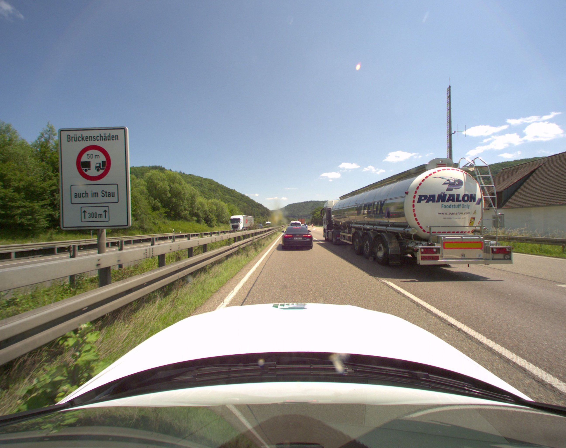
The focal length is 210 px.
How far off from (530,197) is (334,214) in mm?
15571

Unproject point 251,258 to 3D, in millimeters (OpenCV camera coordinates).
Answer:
(-1557, 1534, 9145)

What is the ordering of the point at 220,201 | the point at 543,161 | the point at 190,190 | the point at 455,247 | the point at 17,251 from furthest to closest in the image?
the point at 220,201 > the point at 190,190 > the point at 543,161 > the point at 455,247 > the point at 17,251

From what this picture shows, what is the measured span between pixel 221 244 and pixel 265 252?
2594 millimetres

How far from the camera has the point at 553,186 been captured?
15342mm

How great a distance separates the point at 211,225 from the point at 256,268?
204ft

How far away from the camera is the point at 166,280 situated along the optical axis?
3926mm

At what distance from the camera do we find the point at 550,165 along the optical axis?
1710 cm

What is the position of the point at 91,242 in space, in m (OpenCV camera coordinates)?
(-19.35, 1.98, 21.00)

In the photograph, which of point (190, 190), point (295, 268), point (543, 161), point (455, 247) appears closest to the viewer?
point (455, 247)

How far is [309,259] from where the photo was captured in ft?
28.9

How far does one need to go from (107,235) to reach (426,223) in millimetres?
35067

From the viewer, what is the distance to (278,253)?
1113cm

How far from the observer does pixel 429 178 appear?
5756 mm

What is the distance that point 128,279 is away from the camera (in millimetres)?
3209

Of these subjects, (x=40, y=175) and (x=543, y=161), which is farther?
(x=40, y=175)

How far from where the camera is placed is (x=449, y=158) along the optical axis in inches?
237

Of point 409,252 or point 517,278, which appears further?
point 409,252

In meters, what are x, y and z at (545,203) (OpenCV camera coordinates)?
(18.23, -1.35, 14.93)

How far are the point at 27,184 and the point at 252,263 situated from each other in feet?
83.6

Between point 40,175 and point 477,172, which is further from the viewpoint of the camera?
point 40,175

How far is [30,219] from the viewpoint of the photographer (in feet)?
62.5

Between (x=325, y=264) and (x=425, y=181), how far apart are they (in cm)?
413
